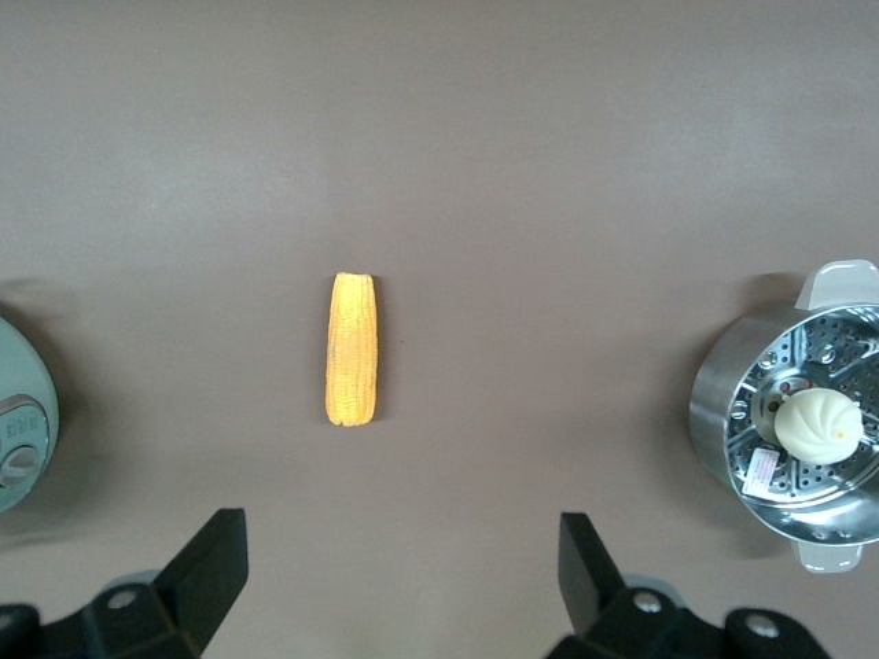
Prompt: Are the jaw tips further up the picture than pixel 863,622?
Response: yes

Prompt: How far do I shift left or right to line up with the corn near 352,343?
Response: left by 7.4cm

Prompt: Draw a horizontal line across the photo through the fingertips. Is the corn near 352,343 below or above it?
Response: above

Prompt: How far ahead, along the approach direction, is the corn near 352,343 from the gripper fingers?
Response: about 35.7cm

